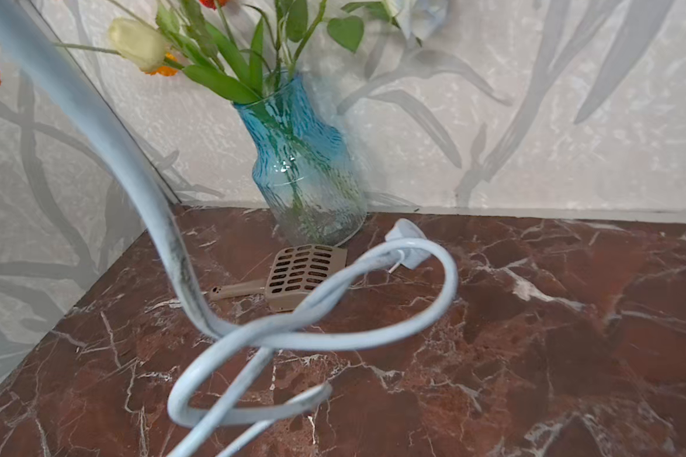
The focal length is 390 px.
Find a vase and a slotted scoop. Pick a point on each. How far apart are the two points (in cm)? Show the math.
Vase: at (306, 179), depth ~ 47.2 cm
Slotted scoop: at (302, 265), depth ~ 49.7 cm
Gap in the image plane ~ 9.6 cm
Depth gap = 49.7 - 47.2 = 2.5 cm
Straight-line distance = sqrt(gap in the image plane**2 + depth gap**2) = sqrt(9.6**2 + 2.5**2) = 9.9 cm
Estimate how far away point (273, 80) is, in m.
0.429
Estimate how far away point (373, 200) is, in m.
0.571
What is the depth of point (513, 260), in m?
0.430
